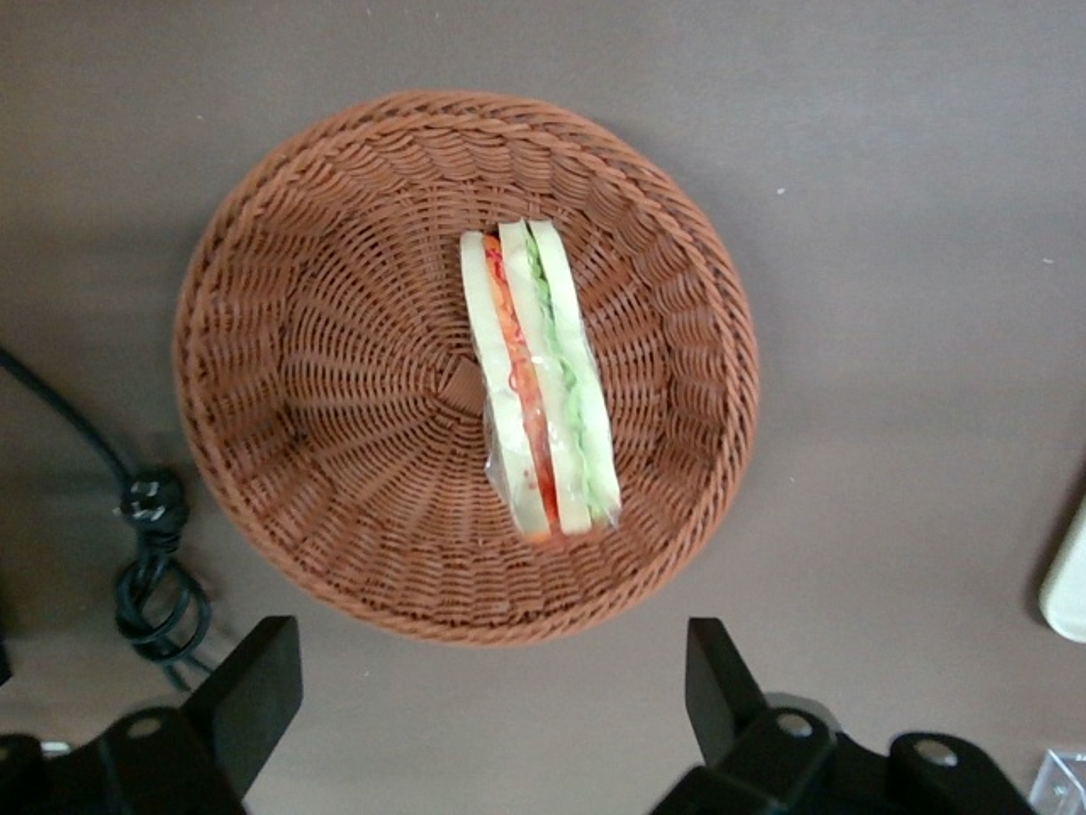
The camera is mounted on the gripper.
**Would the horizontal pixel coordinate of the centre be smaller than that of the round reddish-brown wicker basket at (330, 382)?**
no

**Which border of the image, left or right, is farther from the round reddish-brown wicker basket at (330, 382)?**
right

